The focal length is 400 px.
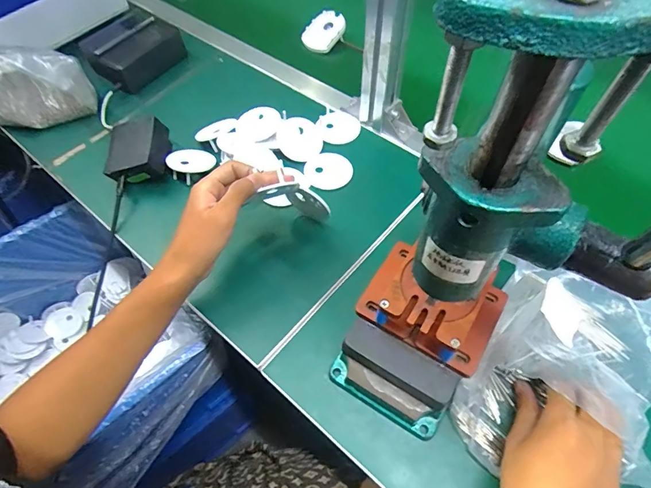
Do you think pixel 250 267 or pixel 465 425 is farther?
pixel 250 267

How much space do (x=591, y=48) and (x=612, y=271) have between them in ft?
0.423

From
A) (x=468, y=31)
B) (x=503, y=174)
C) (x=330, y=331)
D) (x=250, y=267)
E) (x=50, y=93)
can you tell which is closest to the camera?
(x=468, y=31)

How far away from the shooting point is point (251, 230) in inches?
19.37

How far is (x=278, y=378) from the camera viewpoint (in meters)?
0.402

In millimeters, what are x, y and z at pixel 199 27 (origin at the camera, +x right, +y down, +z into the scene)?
(-262, -451, 841)

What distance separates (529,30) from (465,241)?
0.334 ft

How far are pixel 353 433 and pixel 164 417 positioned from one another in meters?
0.356

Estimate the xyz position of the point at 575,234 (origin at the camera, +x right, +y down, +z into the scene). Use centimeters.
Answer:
(12.4, -0.5, 20.0)

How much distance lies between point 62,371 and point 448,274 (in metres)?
0.356

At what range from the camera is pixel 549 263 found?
0.687 ft

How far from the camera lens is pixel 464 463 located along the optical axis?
35.8 cm

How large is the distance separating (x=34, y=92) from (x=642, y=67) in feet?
2.150

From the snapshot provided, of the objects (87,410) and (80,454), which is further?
(80,454)

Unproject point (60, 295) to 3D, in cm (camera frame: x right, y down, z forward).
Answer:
(-53.0, 10.3, 80.9)

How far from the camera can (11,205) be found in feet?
3.108

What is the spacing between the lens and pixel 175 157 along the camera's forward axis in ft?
1.746

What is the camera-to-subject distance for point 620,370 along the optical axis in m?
0.389

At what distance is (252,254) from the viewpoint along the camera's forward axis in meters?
0.485

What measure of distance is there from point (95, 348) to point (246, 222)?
20.9 cm

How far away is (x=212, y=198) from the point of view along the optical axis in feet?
1.265

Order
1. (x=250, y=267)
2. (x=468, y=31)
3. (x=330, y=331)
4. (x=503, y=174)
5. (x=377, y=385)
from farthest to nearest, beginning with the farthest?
(x=250, y=267)
(x=330, y=331)
(x=377, y=385)
(x=503, y=174)
(x=468, y=31)
